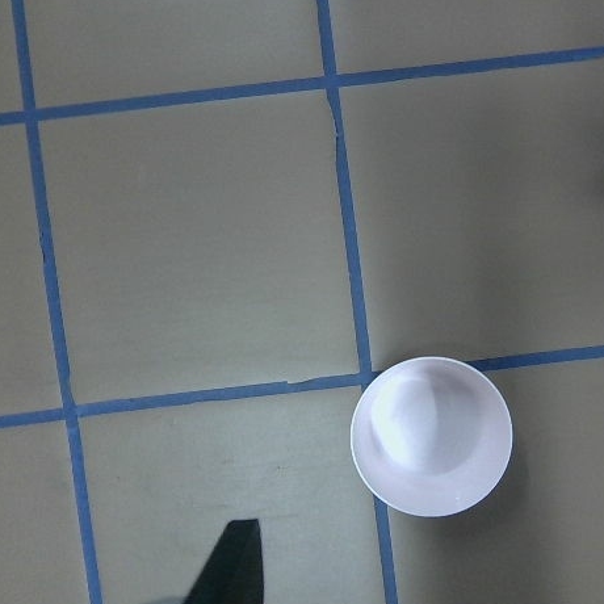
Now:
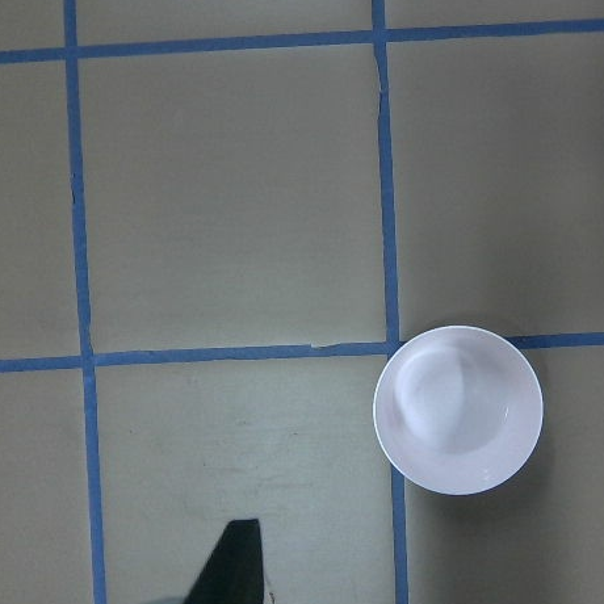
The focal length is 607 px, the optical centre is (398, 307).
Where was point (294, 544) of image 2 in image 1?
[285, 573]
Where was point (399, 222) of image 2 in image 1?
[364, 258]
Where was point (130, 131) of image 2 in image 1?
[96, 188]
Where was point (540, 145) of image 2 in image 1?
[493, 175]
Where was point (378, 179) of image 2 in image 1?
[341, 218]
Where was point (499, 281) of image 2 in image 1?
[463, 308]
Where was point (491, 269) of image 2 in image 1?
[455, 297]
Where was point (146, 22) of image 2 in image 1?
[103, 80]
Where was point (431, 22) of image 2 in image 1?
[381, 64]
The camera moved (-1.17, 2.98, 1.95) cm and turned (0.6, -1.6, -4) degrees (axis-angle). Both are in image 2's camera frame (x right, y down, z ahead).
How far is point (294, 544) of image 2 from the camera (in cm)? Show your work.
Match in image 1: (285, 573)
Lens distortion: small
Without the rotation = (285, 573) rotated by (-0.6, 1.6, 4) degrees = (284, 571)
Disparity in y = 571 - 544 = 27 px
Pixels from centre = 571 - 307 = 264 px
Depth = (focal length · move down - pixels from centre · move ahead) / disparity = (607 · 2.98 - 264 · 1.95) / 27 = (1808.86 - 514.8) / 27 = 1294.06 / 27 = 47.9 cm
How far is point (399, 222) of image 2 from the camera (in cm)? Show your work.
Match in image 1: (364, 258)
Lens distortion: small
Without the rotation = (364, 258) rotated by (-0.6, 1.6, 4) degrees = (384, 263)
Disparity in y = 263 - 222 = 41 px
Pixels from centre = 263 - 307 = -44 px
Depth = (focal length · move down - pixels from centre · move ahead) / disparity = (607 · 2.98 - (-44) · 1.95) / 41 = (1808.86 - (-85.8)) / 41 = 1894.66 / 41 = 46.2 cm
